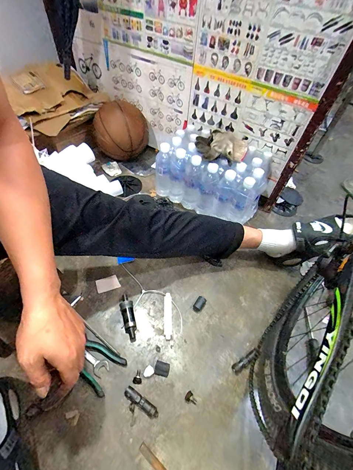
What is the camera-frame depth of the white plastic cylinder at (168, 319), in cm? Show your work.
Edges: (167, 292), (168, 340)
Physical span across the line of sight ≈ 13.0 cm
Apparent span = √((168 − 167)² + (340 − 292)²) = 48 px
Focal length ≈ 220 px
Distance from the camera = focal length × physical span ÷ apparent span = 220 × 13.0 ÷ 48 = 59.6 cm
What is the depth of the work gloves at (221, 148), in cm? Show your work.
Edges: (194, 144), (247, 147)
Physical span across the line of sight ≈ 17.1 cm
Apparent span = √((247 − 194)² + (147 − 144)²) = 53 px
Distance from the camera = focal length × physical span ÷ apparent span = 220 × 17.1 ÷ 53 = 71.0 cm
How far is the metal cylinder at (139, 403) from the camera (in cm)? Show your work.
Edges: (125, 390), (157, 417)
Physical span across the line of sight ≈ 9.3 cm
Apparent span = √((157 − 125)² + (417 − 390)²) = 42 px
Distance from the camera = focal length × physical span ÷ apparent span = 220 × 9.3 ÷ 42 = 48.7 cm
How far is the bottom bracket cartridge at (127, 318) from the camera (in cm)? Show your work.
Edges: (124, 294), (131, 342)
Physical span across the line of sight ≈ 13.2 cm
Apparent span = √((131 − 124)² + (342 − 294)²) = 49 px
Distance from the camera = focal length × physical span ÷ apparent span = 220 × 13.2 ÷ 49 = 59.3 cm
